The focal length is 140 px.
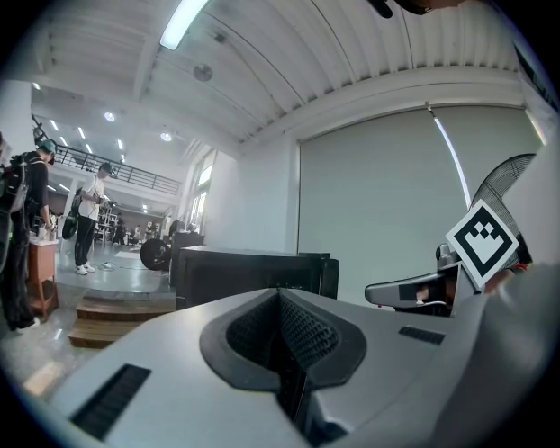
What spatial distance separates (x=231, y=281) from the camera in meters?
0.316

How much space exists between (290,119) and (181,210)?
239.67 inches

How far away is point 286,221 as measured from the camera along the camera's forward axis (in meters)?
1.604

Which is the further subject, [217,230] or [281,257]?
[217,230]

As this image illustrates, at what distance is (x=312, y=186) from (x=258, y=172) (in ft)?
3.063

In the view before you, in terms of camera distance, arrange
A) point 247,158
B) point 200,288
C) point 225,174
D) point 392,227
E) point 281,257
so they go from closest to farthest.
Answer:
point 200,288
point 281,257
point 392,227
point 247,158
point 225,174

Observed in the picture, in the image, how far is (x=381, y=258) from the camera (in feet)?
3.678

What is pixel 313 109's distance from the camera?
1.531 m

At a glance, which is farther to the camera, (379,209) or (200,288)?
(379,209)

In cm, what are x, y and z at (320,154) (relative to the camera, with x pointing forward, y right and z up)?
(172.9, 56.9, 96.9)

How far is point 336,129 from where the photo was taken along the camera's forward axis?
5.325 feet

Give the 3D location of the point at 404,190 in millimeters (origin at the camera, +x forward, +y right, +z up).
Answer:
(1056, 1237, 333)

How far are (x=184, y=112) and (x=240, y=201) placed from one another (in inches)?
70.37

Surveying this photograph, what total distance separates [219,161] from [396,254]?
4.172m

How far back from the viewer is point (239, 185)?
2410mm

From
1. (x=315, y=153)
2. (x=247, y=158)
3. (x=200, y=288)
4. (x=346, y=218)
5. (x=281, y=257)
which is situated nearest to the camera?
(x=200, y=288)

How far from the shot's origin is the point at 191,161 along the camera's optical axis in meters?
6.088

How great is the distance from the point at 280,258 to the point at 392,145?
178.3cm

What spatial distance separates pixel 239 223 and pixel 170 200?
5.851 meters

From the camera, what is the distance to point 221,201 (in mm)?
2780

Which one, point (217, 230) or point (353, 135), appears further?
point (217, 230)

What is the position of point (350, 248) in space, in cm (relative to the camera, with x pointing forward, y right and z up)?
(132.5, 73.9, -26.0)

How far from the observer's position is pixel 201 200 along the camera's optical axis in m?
4.649
